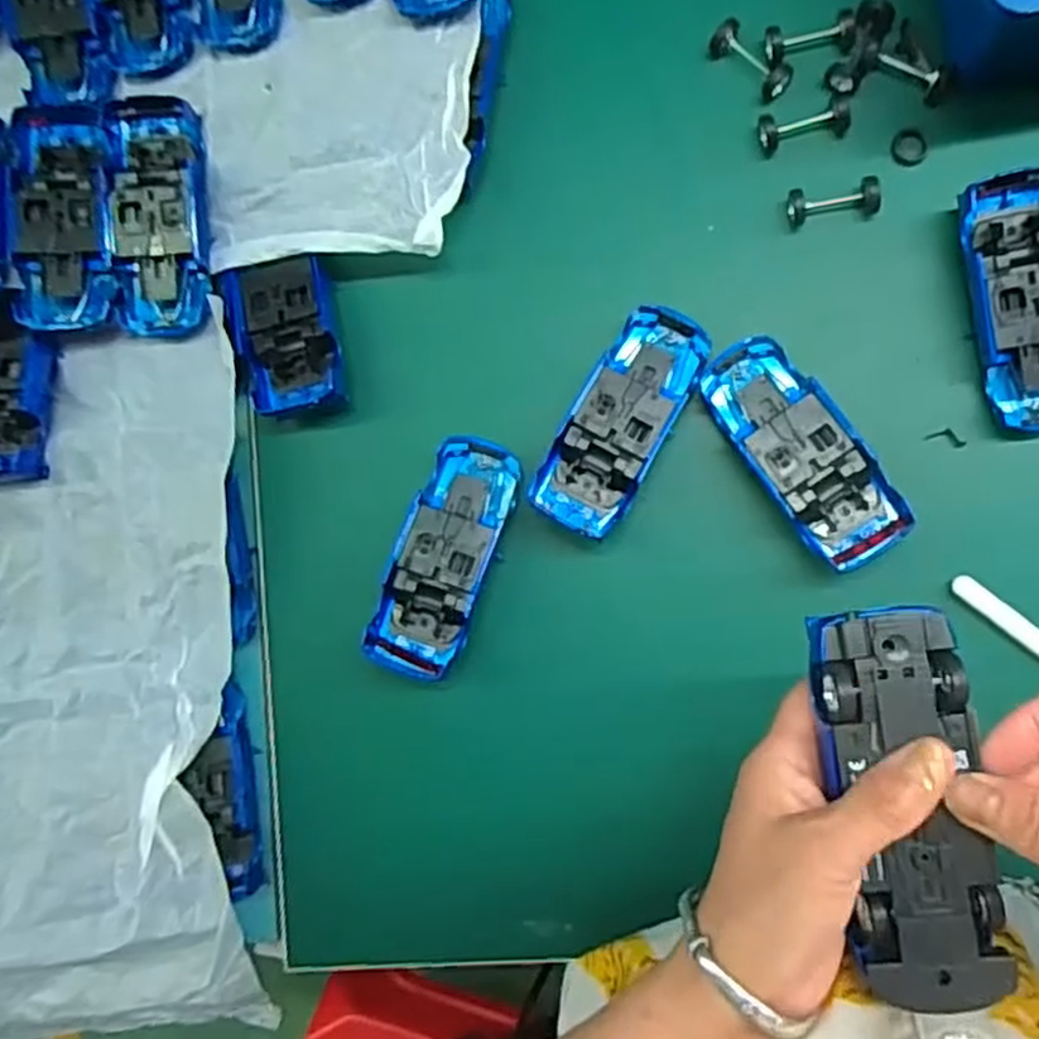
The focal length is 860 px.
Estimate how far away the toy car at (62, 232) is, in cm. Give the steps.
Edges: (55, 107), (65, 333)
Actual span ≈ 12.7 cm
Span in the image = √((65 - 55)² + (333 - 107)²) = 226 px
Depth = focal length · actual span / span in the image = 860 · 12.7 / 226 = 48.3 cm
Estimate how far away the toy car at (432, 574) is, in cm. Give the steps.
Edges: (484, 440), (401, 673)
Actual span ≈ 13.8 cm
Span in the image = √((484 - 401)² + (673 - 440)²) = 247 px
Depth = focal length · actual span / span in the image = 860 · 13.8 / 247 = 48.0 cm
